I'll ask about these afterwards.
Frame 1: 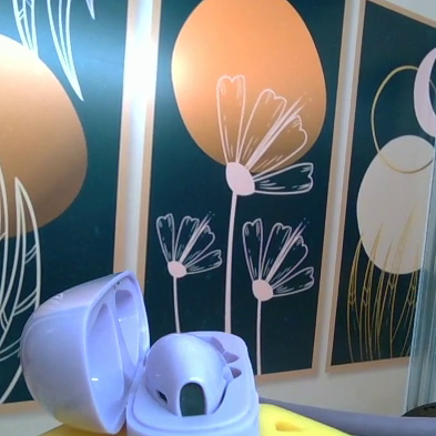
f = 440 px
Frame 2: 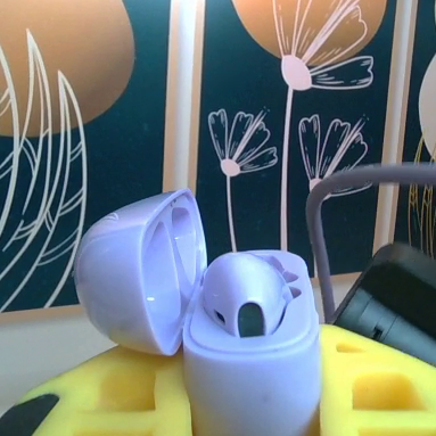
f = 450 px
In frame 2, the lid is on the left.
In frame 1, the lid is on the left.
